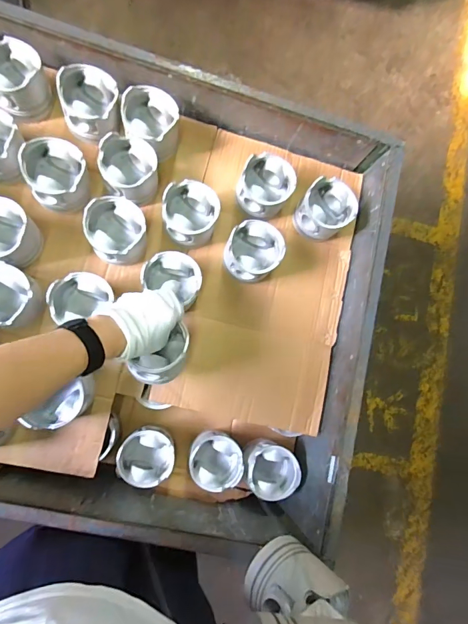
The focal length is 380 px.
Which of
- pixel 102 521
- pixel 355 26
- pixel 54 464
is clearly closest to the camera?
pixel 102 521

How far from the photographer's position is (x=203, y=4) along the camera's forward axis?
1376 mm

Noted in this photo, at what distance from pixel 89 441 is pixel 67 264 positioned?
29.6 centimetres

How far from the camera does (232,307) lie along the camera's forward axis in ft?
2.279

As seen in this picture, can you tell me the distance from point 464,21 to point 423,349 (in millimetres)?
1308

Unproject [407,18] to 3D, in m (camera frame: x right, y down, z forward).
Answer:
(0.674, -1.140, 1.485)

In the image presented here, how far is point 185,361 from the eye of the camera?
67.0 cm

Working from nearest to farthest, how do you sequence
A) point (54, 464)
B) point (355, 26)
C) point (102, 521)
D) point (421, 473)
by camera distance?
1. point (102, 521)
2. point (54, 464)
3. point (421, 473)
4. point (355, 26)

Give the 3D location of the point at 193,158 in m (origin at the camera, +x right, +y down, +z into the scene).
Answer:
(-0.076, -0.287, 0.714)

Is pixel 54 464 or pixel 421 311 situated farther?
pixel 421 311

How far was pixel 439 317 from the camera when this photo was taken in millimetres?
1381

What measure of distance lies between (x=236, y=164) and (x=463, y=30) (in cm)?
146.4

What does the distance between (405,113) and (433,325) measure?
80.7 cm

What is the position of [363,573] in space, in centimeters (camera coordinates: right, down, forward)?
(44.3, 89.7, 131.5)

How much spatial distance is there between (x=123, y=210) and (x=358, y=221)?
1.445 feet

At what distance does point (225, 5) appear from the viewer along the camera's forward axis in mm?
1380

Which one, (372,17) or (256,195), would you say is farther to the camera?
(372,17)

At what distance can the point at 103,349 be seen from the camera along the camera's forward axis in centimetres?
42.2

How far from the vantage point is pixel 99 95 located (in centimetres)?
64.7

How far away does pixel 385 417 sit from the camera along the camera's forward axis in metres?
1.312

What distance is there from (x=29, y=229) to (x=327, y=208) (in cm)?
51.4

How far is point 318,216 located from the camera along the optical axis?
25.80 inches

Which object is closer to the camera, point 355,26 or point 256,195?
point 256,195
